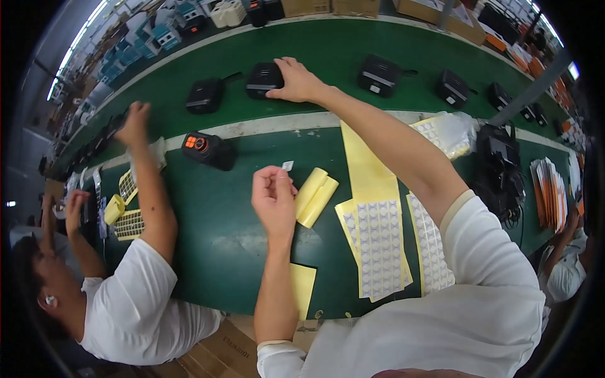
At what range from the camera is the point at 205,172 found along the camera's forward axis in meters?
0.40

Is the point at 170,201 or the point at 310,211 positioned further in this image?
the point at 170,201

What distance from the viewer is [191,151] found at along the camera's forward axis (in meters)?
0.33

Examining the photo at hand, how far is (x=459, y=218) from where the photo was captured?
16.0cm

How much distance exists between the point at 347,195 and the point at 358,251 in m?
0.11

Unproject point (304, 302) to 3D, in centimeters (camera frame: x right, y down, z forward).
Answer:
(0.5, 22.1, 32.9)

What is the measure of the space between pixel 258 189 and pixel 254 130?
18.0 centimetres

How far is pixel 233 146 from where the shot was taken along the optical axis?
0.41 meters

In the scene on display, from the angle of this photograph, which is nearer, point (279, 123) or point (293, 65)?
point (293, 65)

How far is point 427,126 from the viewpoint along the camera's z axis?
1.107 ft

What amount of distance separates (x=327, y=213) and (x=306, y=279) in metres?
0.13

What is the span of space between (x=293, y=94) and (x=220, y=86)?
9.76 inches

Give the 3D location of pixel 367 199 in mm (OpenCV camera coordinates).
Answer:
(123, 22, 349)

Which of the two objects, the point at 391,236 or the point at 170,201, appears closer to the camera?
the point at 391,236

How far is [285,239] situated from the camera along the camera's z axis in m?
0.29

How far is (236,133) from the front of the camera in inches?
16.15

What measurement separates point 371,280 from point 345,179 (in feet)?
0.67

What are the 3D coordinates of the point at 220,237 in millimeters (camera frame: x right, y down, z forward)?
(-169, 104, 367)

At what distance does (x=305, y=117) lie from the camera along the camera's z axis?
0.40 m

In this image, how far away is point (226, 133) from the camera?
0.41 meters

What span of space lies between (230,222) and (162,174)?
246 mm
